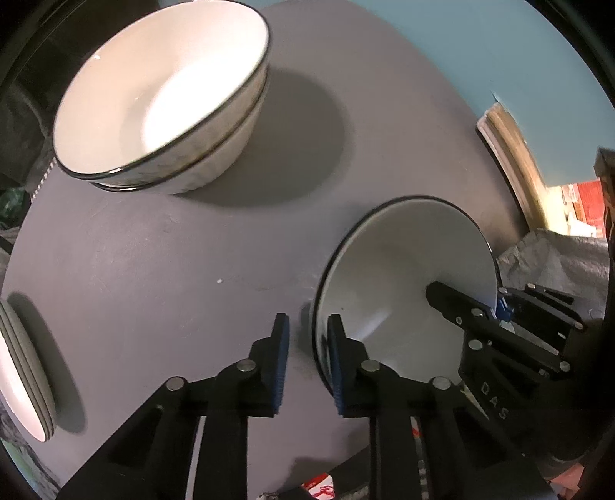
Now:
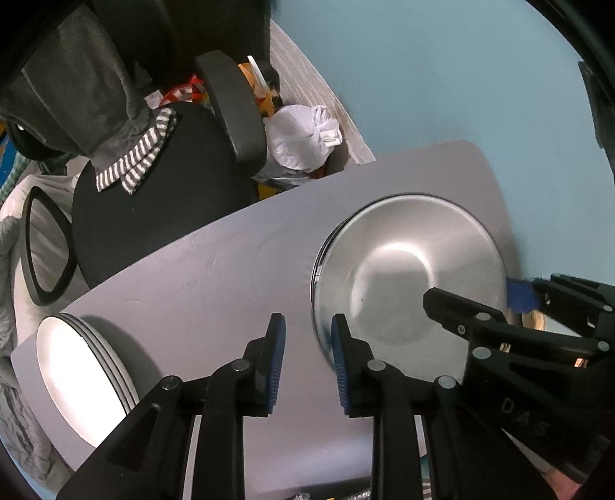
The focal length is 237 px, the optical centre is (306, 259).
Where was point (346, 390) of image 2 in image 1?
on the gripper
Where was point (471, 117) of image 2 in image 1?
out of view
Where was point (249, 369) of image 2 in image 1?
on the gripper
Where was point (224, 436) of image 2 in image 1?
on the gripper
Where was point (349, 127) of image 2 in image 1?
hidden
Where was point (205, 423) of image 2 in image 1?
on the gripper
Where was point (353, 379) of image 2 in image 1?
on the gripper
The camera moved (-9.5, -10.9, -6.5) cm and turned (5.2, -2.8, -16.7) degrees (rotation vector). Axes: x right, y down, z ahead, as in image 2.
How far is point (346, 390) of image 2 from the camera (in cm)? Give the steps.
Match in image 1: it moves with the camera, so can't triangulate
Estimated depth ≈ 6.7 cm
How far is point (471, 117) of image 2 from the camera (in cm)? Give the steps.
Match in image 1: out of view, so can't triangulate
Estimated depth ≈ 20.7 cm
